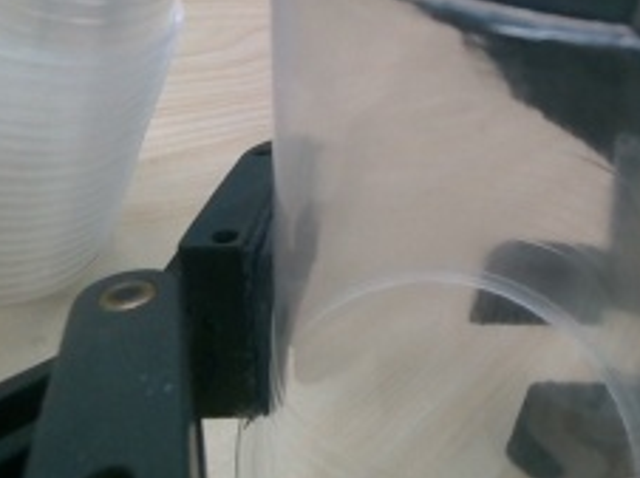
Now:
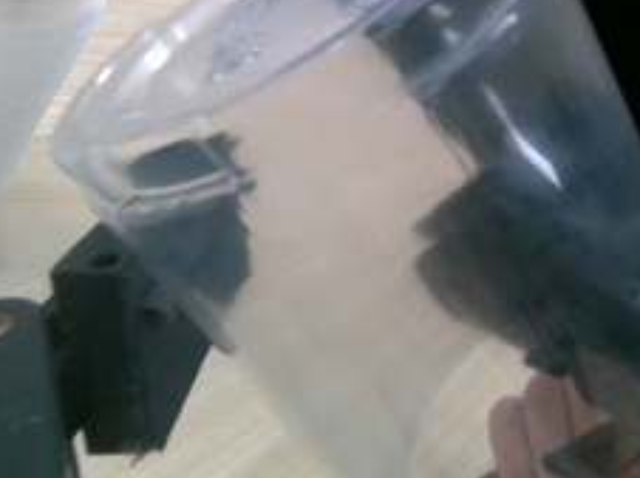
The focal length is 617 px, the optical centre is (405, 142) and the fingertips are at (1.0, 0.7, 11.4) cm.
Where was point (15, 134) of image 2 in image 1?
[123, 159]
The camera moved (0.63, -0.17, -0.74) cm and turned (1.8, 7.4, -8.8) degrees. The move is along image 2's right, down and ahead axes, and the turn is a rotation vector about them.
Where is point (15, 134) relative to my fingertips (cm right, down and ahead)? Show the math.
In image 1: (123, 159)
Lens distortion: small
With the camera's turn undone = (123, 159) rotated by (-1.8, -7.4, 8.8) degrees = (19, 127)
Shift in y = 127 − 134 = -7 px, too small to triangulate
Depth by eye ≈ 18.0 cm
Right of the camera = (x − centre x) × depth ÷ focal length = (15 − 405) × 18.0 ÷ 617 = -11.4 cm
Down from the camera = (y − centre y) × depth ÷ focal length = (134 − 142) × 18.0 ÷ 617 = -0.2 cm
From the fingertips = (right, down, depth) − fingertips = (-11.4, -0.2, 18.0) − (1.0, 0.7, 11.4) = (-12.4, -0.9, 6.6) cm
Is that point where the fingertips would close? no
